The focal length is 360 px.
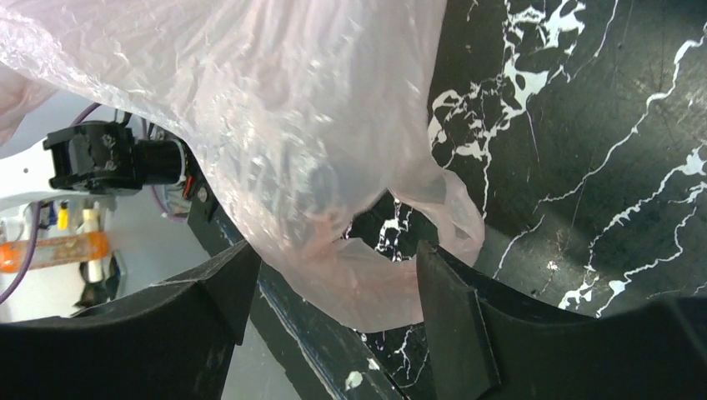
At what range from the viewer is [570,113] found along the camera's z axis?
20.0 centimetres

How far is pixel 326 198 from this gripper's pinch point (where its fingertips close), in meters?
0.022

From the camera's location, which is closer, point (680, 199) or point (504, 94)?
point (680, 199)

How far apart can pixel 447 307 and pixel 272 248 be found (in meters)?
0.069

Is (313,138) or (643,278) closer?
(313,138)

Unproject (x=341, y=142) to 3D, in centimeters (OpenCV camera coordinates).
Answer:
(-0.5, -2.4, 14.0)

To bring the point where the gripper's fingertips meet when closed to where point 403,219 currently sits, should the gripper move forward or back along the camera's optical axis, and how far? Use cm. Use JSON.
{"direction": "forward", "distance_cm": 13.1}

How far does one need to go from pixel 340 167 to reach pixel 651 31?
170 millimetres

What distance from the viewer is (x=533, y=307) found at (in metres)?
0.074

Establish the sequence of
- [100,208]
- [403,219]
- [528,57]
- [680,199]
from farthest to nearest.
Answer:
[100,208]
[403,219]
[528,57]
[680,199]

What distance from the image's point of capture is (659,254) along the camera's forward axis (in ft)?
0.591

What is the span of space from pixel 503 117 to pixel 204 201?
0.401 meters

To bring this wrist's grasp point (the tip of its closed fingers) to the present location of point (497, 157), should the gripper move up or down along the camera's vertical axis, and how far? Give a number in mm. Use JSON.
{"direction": "up", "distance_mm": 47}

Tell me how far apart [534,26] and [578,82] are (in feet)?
0.139

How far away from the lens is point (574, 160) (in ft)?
0.660

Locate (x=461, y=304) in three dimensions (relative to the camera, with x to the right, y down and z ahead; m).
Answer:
(0.026, 0.025, 0.088)

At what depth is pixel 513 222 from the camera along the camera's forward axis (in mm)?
226

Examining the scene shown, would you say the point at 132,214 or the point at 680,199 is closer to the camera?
the point at 680,199

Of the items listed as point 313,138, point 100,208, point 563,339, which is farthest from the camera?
point 100,208

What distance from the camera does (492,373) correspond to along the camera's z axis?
0.228 ft

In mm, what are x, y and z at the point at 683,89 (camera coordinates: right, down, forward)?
(156, -54, 169)

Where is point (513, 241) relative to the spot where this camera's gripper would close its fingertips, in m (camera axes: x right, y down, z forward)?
(0.108, 0.006, 0.078)

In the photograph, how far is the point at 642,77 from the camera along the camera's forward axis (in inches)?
7.02

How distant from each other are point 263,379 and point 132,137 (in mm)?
338

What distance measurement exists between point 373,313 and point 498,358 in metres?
0.090

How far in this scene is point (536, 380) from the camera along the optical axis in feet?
0.190

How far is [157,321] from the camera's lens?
2.83 inches
